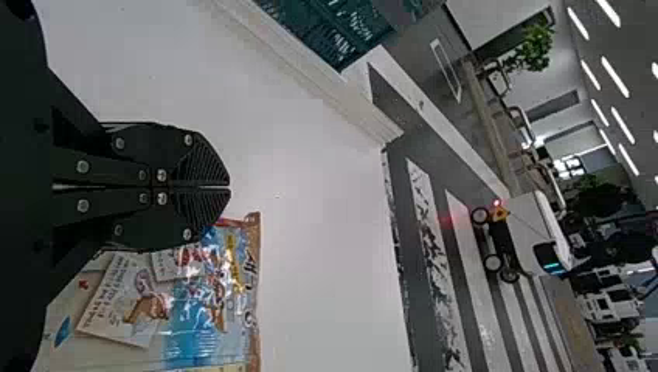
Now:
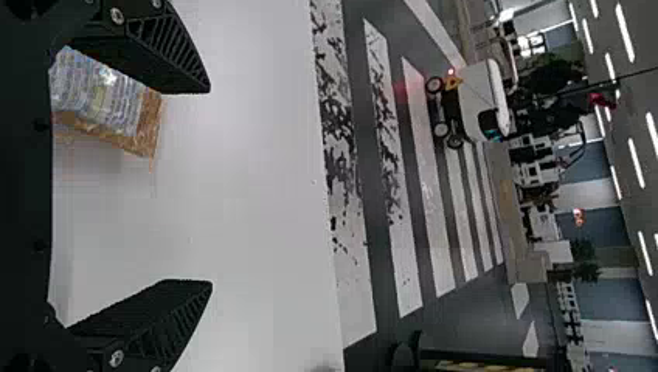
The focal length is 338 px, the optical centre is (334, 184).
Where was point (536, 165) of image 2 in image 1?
[605, 296]
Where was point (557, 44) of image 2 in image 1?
[596, 166]
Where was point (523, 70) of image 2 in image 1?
[565, 191]
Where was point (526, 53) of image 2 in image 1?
[565, 175]
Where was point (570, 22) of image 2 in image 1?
[604, 146]
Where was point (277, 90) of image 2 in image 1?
[363, 327]
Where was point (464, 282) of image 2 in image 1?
out of view
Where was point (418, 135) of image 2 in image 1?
[469, 271]
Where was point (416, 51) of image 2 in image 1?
[456, 182]
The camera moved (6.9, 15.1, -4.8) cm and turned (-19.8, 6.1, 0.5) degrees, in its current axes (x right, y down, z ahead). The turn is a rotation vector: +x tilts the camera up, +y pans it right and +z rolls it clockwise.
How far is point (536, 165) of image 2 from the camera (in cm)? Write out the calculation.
Same point in image 1: (605, 296)
Lens distortion: small
Without the rotation = (605, 296) rotated by (19.8, -6.1, -0.5) degrees = (540, 170)
Shift in y = 170 − 165 = 5 px, too small to triangulate
Depth by eye ≈ 791.9 cm
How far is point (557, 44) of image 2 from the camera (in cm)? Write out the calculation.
Same point in image 1: (596, 166)
Lens distortion: small
Without the rotation = (596, 166) rotated by (19.8, -6.1, -0.5) degrees = (560, 46)
Shift in x = 560 − 557 = 3 px, too small to triangulate
Depth by eye ≈ 1151.6 cm
